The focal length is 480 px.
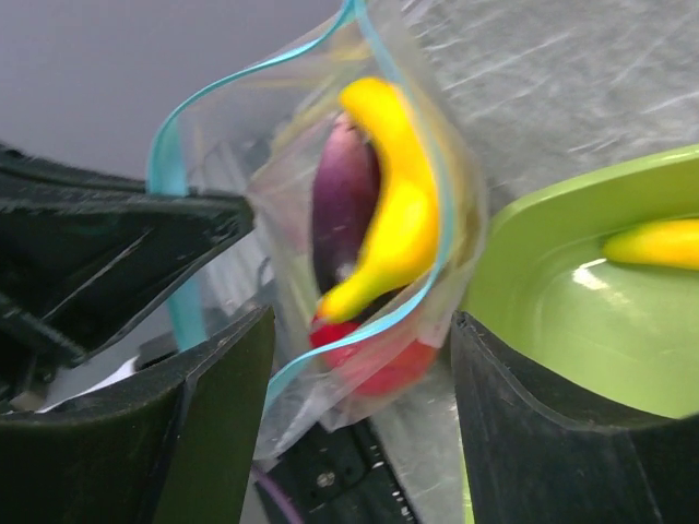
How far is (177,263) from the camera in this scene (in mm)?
191

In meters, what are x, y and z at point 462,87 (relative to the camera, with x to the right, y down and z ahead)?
(0.100, -0.153, 0.410)

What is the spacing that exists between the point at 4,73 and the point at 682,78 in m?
0.532

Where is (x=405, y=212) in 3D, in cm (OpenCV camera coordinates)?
(2.5, -2.2, 20.9)

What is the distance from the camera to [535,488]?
0.216ft

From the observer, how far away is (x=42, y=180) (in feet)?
0.550

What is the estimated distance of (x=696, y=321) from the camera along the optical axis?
0.281 m

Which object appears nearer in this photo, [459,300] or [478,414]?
[478,414]

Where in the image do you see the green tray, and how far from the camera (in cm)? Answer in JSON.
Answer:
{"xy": [584, 326], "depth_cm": 31.6}

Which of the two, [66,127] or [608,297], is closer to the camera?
[608,297]

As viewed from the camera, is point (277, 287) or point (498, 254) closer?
point (498, 254)

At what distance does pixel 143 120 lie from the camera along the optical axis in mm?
498

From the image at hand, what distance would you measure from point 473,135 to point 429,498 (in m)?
0.291

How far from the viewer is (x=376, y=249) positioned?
215 mm

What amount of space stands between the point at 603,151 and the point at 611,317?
12.2 centimetres

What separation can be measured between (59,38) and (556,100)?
41.2 cm

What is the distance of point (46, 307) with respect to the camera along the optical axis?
170 millimetres

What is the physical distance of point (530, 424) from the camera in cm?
6.8
